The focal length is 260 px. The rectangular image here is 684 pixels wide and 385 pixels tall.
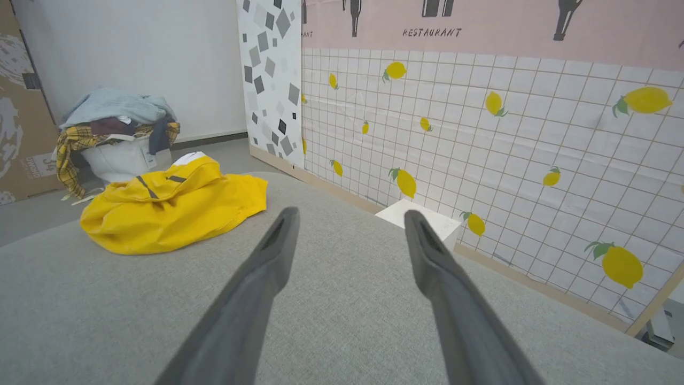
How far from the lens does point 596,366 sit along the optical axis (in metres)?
0.210

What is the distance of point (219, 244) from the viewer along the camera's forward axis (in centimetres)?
32.5

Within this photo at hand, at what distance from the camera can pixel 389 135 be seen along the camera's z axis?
0.909 meters

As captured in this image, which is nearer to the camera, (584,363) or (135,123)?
(584,363)

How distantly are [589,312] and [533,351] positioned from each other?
2.124ft

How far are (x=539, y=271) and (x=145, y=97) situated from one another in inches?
65.77

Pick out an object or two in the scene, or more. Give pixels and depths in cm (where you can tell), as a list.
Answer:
- cardboard box (21, 107)
- lemon-print wall (534, 133): 62.2 cm
- garment (170, 208): 31.8 cm

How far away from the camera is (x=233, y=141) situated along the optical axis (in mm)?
1899

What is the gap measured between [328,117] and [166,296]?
939mm

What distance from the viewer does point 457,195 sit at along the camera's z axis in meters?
0.803

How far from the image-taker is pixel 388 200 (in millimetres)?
997

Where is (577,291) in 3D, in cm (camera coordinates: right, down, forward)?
(60.3, 25.6, 64.6)

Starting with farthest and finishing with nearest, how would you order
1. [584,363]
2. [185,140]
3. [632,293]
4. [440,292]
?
[185,140], [632,293], [584,363], [440,292]

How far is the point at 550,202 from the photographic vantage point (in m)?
0.639

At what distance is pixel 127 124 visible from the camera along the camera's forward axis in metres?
1.095

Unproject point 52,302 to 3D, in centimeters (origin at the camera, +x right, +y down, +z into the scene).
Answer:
(-28.5, 10.9, 24.2)

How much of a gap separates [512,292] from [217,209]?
374 mm

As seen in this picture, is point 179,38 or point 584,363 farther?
point 179,38
